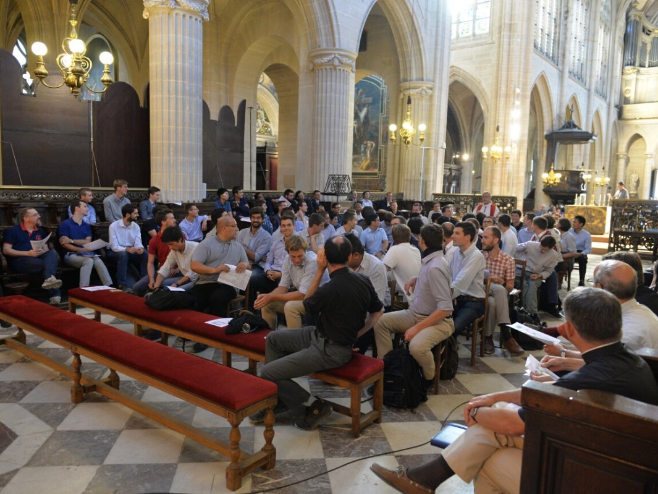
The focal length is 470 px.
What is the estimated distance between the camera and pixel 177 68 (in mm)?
8016

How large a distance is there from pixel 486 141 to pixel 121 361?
20.3 metres

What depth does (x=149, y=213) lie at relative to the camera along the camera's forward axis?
302 inches

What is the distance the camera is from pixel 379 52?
53.3 ft

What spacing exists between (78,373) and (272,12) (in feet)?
43.8

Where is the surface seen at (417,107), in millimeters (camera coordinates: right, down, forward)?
(2848, -4455, 15190)

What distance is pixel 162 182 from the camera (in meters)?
8.23

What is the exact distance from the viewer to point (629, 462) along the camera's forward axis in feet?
5.39

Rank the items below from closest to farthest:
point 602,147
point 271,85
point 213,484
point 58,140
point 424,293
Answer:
point 213,484 < point 424,293 < point 58,140 < point 271,85 < point 602,147

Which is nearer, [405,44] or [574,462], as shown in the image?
[574,462]

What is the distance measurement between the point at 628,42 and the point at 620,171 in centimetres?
855

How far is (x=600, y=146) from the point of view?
3084 cm

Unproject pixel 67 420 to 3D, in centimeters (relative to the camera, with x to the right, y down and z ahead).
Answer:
(-179, 118, 321)

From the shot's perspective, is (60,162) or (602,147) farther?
(602,147)

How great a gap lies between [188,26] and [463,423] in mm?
7608

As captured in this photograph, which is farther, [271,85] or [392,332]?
[271,85]

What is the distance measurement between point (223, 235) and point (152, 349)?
191 cm

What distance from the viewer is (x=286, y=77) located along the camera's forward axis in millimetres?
17881

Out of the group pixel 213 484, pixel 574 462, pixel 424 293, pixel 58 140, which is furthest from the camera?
pixel 58 140

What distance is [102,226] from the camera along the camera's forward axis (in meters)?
6.92

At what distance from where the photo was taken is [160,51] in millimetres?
7967

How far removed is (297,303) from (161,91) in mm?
5606

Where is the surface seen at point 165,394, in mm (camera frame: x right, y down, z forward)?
(-1278, 1147, 3686)
